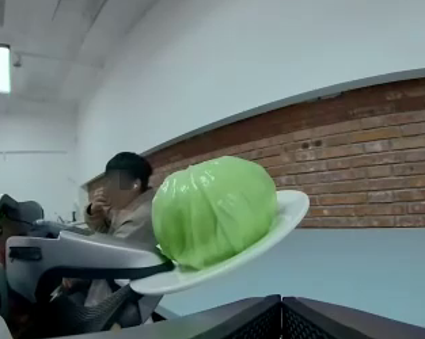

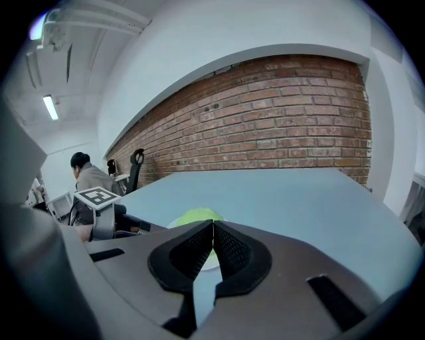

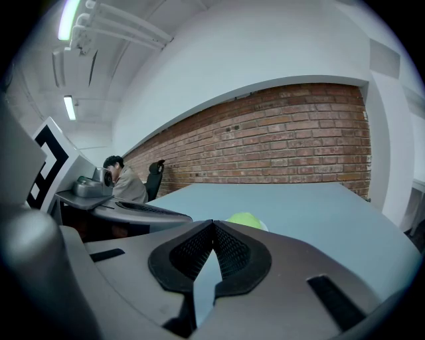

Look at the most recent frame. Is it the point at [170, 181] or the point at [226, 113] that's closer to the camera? The point at [226, 113]
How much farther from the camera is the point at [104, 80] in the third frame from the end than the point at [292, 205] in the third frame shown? 254.5 centimeters
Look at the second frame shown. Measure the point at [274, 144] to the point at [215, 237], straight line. 57.8 centimeters
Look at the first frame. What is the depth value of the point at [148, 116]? 183.2 centimeters
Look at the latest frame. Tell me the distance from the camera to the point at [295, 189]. 48.0 centimeters
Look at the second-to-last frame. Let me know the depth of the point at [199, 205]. 34.2 centimeters
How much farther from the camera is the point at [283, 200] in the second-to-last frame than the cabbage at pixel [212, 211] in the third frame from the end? 16.2 centimeters
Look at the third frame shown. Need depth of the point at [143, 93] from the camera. 109.4 centimeters
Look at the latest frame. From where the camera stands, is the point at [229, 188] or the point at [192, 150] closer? The point at [229, 188]
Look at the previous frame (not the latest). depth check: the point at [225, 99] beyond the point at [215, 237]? Yes
